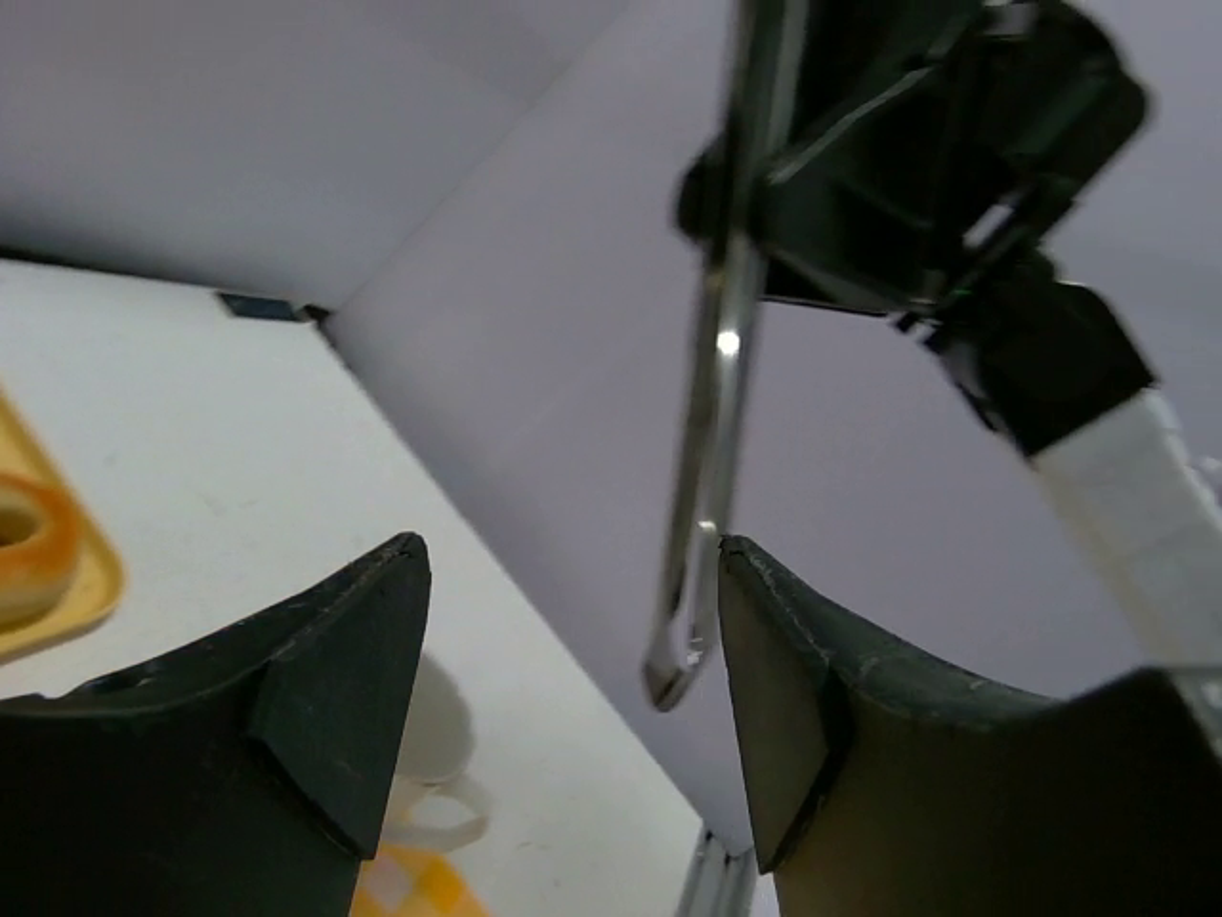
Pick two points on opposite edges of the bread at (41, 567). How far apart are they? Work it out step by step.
True size ≈ 6.6 cm
Edges: (41, 486), (41, 614)
Size in the image = 614 - 486 = 128 px
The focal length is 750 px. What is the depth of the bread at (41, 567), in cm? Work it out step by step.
Depth = focal length · true size / size in the image = 750 · 6.6 / 128 = 38.7 cm
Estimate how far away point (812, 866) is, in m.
0.082
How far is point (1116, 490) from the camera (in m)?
0.308
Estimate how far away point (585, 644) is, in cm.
82.3
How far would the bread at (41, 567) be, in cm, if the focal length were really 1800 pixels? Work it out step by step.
Depth = focal length · true size / size in the image = 1800 · 6.6 / 128 = 92.8 cm
